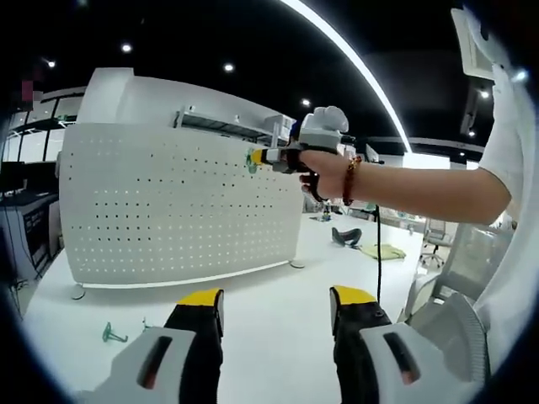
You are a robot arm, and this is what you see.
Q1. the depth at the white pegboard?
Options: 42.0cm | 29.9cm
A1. 29.9cm

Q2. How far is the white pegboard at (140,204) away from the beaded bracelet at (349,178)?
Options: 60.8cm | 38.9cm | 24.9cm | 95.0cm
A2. 38.9cm

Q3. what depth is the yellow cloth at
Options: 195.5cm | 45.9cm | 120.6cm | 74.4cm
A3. 74.4cm

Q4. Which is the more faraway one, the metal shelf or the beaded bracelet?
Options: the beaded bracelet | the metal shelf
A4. the metal shelf

